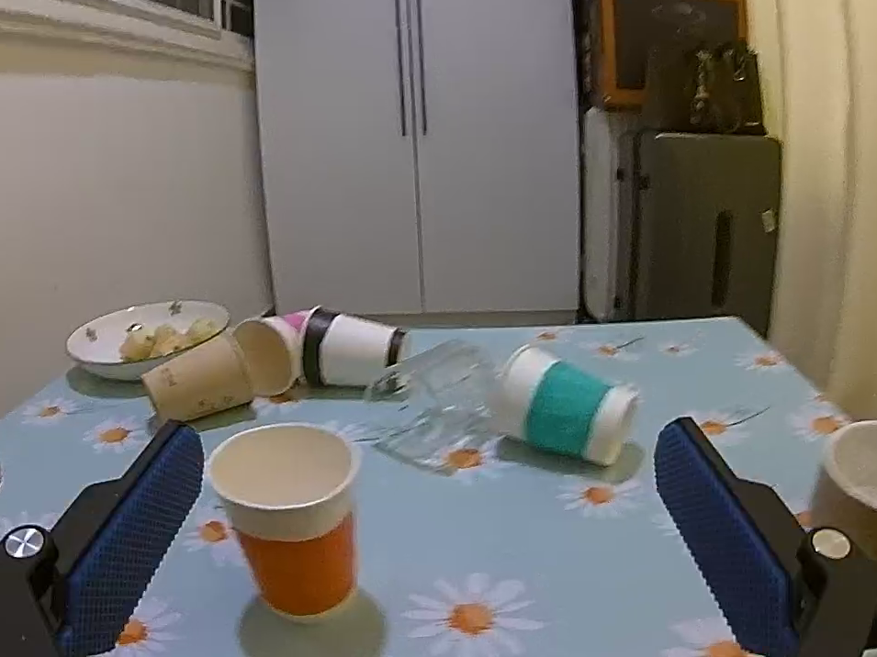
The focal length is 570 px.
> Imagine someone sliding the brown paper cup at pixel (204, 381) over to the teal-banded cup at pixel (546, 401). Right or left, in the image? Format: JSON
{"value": "right"}
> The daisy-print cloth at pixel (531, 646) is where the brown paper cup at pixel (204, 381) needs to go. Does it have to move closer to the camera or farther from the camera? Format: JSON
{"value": "closer"}
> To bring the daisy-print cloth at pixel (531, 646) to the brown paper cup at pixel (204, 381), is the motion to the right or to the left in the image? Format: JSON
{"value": "left"}
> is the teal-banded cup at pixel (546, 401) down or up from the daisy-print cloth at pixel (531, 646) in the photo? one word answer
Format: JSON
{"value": "up"}
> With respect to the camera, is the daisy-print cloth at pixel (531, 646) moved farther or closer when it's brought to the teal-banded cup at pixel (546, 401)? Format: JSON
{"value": "farther"}
